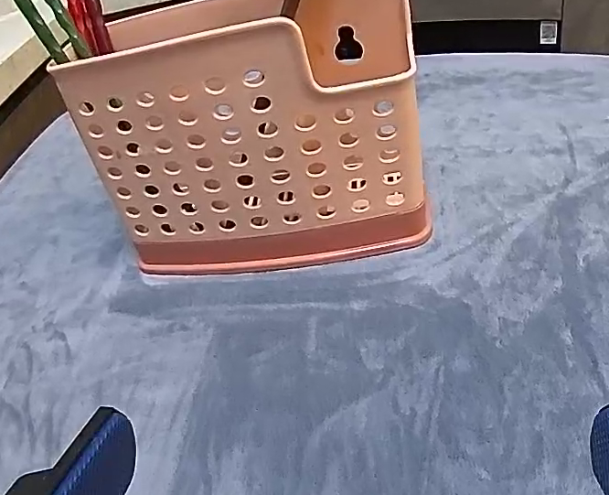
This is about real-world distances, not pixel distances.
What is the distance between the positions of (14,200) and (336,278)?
0.321 meters

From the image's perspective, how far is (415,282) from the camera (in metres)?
0.299

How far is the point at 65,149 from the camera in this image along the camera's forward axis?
51.2 cm

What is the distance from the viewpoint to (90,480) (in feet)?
0.314

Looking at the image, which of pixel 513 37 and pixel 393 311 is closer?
pixel 393 311

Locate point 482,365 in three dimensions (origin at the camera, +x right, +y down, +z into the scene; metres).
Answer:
(0.083, 0.055, 0.253)

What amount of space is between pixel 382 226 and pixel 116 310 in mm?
167

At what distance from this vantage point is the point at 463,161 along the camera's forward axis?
371mm

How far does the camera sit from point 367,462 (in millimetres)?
230

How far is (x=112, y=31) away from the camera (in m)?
0.301

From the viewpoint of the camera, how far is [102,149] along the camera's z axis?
0.296 metres

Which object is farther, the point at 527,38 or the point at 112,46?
the point at 527,38

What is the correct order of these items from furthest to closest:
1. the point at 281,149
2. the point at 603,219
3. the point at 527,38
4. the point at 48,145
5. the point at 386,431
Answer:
the point at 527,38 → the point at 48,145 → the point at 603,219 → the point at 281,149 → the point at 386,431

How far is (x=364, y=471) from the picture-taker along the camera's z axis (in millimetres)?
227

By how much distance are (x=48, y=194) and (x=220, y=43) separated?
28.3 cm

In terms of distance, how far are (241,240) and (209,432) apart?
0.113 metres

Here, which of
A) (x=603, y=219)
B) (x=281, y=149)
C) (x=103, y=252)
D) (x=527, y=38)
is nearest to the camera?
(x=281, y=149)

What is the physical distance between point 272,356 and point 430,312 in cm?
8.3

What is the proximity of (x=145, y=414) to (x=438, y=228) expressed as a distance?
19.5 centimetres

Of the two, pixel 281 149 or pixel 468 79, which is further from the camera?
pixel 468 79

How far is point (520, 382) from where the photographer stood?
0.240 m

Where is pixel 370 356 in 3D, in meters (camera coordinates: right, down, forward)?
(0.032, 0.053, 0.270)

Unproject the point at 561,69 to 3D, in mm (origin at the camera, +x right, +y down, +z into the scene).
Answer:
(224, -160, 447)
